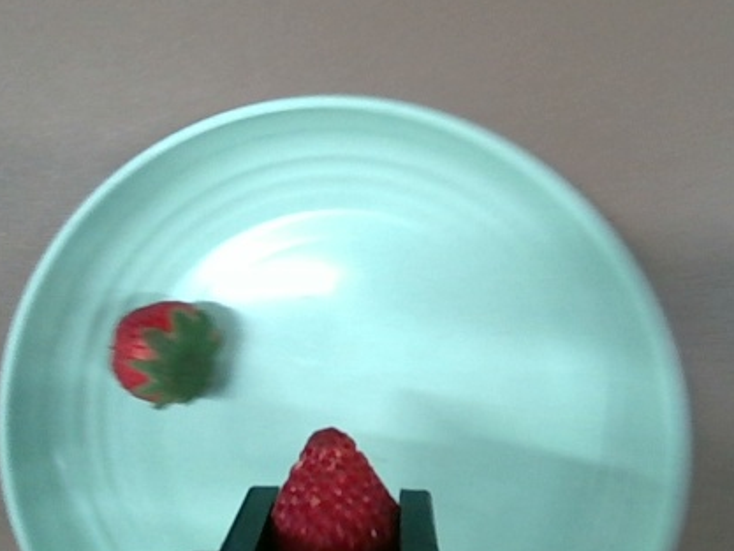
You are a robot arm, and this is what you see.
What's the distance to the strawberry near [333, 507] from the camera position?
136 mm
Quick one: point [592, 245] or point [13, 88], which is farther out from the camera?
Point [13, 88]
How far away from the viewer does the plate near [551, 396] sit?
205 mm
Distance of point [683, 44] from the lens?
204 mm
How far is the plate near [551, 396] from the strawberry near [333, 507]?
94 mm
